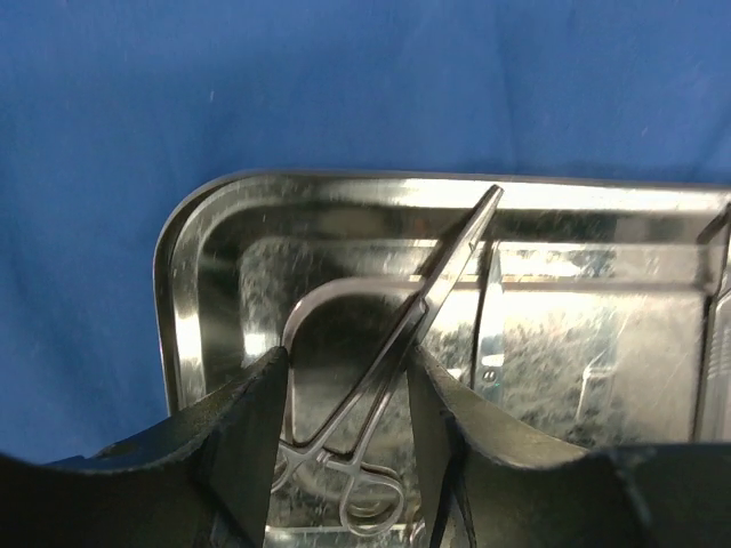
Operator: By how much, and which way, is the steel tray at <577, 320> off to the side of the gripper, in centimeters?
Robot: 8.1 centimeters to the right
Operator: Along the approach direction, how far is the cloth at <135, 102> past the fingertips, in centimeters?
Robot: approx. 4.0 centimeters
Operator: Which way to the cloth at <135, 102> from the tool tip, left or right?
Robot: left
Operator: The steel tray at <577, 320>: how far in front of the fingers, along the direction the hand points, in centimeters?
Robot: approx. 1.3 centimeters
